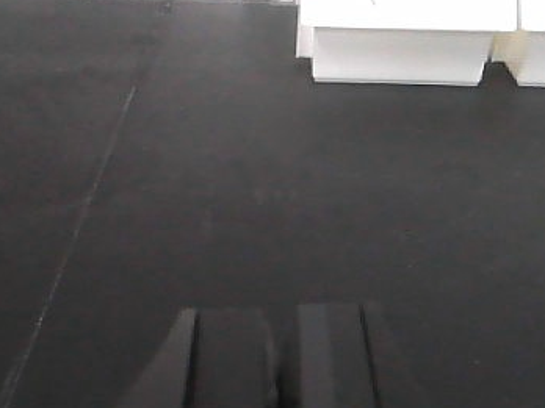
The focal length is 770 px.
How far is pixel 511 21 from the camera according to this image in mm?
547

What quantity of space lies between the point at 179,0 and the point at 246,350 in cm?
69.0

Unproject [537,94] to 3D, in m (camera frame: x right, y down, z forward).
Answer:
(0.200, -0.083, 0.581)

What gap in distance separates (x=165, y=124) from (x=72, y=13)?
0.245 meters

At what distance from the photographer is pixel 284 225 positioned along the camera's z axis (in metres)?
0.430

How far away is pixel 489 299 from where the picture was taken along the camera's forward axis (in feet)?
1.248

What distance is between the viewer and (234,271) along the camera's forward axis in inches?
15.52

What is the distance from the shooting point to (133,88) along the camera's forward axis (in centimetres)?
57.8

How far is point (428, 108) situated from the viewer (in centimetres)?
55.8

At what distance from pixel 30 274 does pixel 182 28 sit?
1.153 ft

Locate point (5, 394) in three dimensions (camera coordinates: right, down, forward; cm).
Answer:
(-10.9, 7.8, 32.3)

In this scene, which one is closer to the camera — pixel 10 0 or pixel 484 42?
pixel 484 42

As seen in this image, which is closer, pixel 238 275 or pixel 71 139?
pixel 238 275

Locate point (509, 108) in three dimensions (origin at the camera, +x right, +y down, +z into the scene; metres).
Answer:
(0.173, -0.069, 0.561)

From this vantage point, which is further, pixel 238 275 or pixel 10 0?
pixel 10 0

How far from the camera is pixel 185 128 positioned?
52.5 cm

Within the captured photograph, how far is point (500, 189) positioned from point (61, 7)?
17.97 inches

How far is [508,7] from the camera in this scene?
1.805 feet

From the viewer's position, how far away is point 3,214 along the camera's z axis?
43.2 centimetres

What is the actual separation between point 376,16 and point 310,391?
1.603 ft

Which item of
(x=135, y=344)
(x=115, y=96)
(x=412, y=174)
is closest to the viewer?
(x=135, y=344)

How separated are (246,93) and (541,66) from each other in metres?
0.223

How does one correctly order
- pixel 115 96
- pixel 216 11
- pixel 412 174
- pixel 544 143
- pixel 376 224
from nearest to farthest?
pixel 376 224, pixel 412 174, pixel 544 143, pixel 115 96, pixel 216 11
